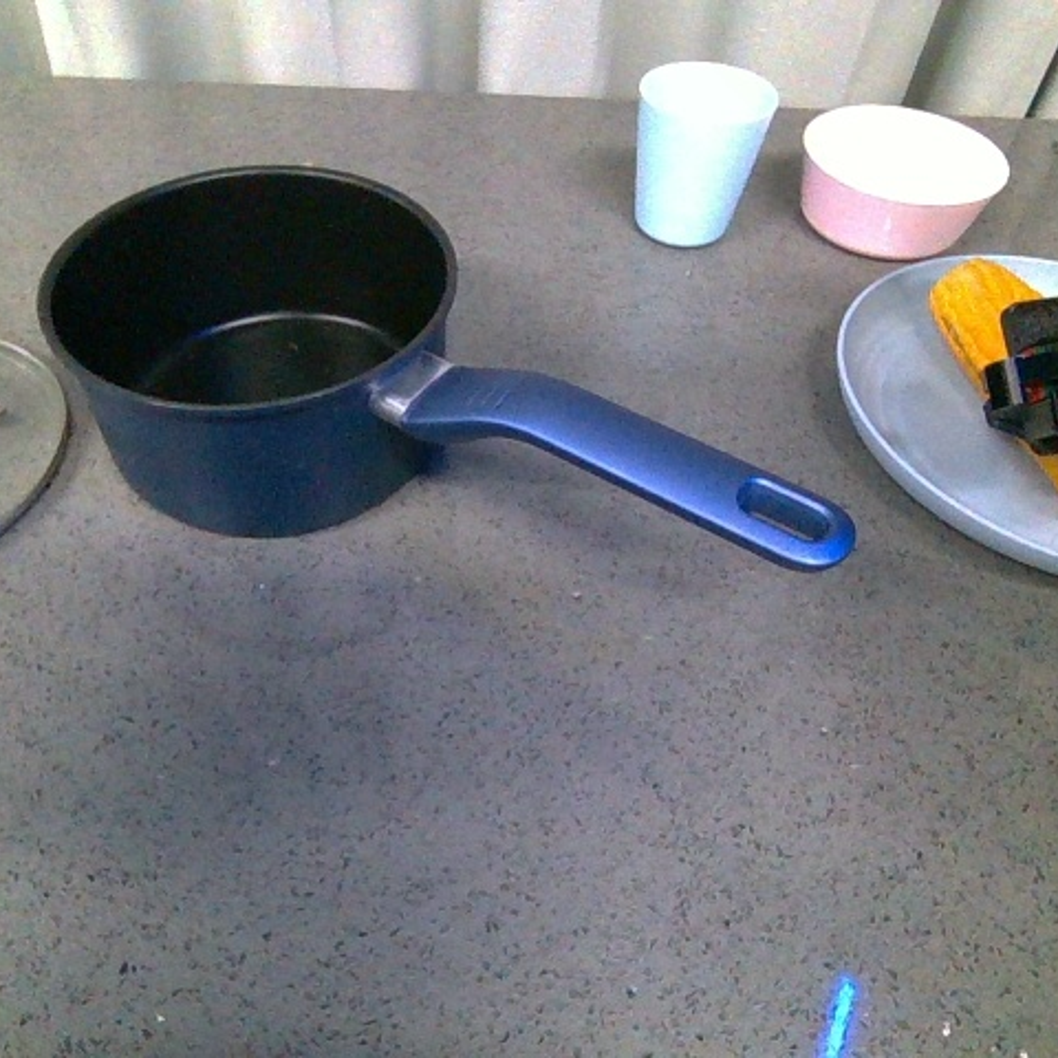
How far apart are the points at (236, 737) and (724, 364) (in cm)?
31.4
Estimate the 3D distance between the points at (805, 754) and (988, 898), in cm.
7.2
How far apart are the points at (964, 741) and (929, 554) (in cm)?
9.2
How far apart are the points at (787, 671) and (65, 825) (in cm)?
27.8
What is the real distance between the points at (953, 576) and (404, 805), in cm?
26.1
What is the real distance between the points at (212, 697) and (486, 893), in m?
0.128
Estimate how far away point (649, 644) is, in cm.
35.2
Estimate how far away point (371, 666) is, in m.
0.345
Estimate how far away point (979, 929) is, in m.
0.288
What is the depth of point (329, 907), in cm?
28.7
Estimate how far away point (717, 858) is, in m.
0.300
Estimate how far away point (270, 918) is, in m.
0.282
